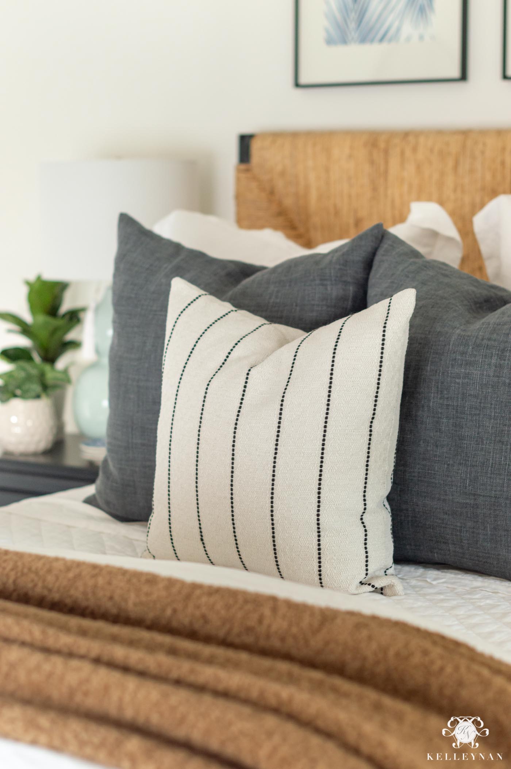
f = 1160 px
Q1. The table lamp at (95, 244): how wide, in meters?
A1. My estimate is 0.393 m.

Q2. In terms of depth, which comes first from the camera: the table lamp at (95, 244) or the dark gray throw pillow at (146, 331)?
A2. The dark gray throw pillow is in front.

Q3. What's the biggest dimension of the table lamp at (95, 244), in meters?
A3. Probably 0.722 m.

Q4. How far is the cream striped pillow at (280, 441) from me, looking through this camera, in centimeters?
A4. Around 166.8 cm.

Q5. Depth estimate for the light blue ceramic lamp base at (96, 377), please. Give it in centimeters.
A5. 303.8 cm or so.

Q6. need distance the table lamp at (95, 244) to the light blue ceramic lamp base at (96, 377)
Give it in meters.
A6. It's about 0.363 m.

